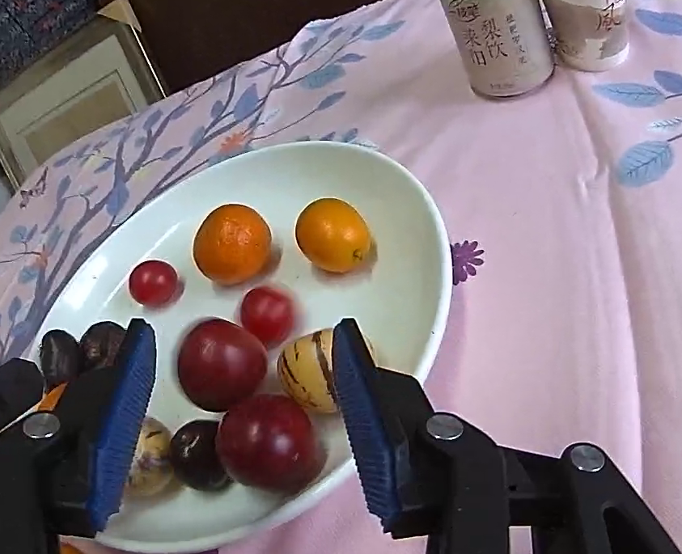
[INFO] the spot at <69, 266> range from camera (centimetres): 39
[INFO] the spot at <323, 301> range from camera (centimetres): 26
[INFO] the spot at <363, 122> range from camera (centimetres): 35
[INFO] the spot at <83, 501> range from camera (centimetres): 6
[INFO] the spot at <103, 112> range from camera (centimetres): 112
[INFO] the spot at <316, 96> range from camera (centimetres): 40
